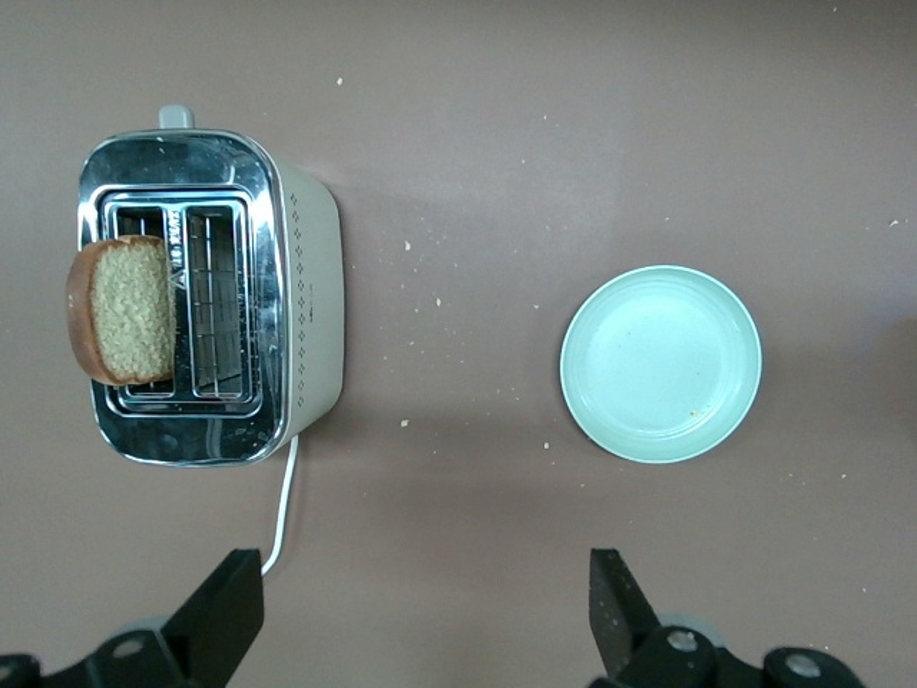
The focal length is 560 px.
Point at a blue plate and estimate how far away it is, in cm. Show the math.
Position in the image: (661, 354)
Edge pixels: (560, 364), (761, 364)
Span in pixels = 761 − 560 = 201 px
Physical span ≈ 19.9 cm
Depth = focal length × physical span ÷ span in pixels = 560 × 19.9 ÷ 201 = 55.4 cm
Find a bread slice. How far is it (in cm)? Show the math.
Position in the image: (119, 294)
Edge pixels: (115, 239), (125, 383)
Span in pixels = √((125 − 115)² + (383 − 239)²) = 144 px
Physical span ≈ 9.9 cm
Depth = focal length × physical span ÷ span in pixels = 560 × 9.9 ÷ 144 = 38.5 cm
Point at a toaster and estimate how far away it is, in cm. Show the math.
Position in the image: (247, 225)
Edge pixels: (203, 130), (224, 465)
Span in pixels = √((224 − 203)² + (465 − 130)²) = 336 px
Physical span ≈ 24.1 cm
Depth = focal length × physical span ÷ span in pixels = 560 × 24.1 ÷ 336 = 40.2 cm
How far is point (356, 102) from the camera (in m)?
0.56
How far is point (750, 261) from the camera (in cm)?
55.4
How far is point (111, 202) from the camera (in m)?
0.39
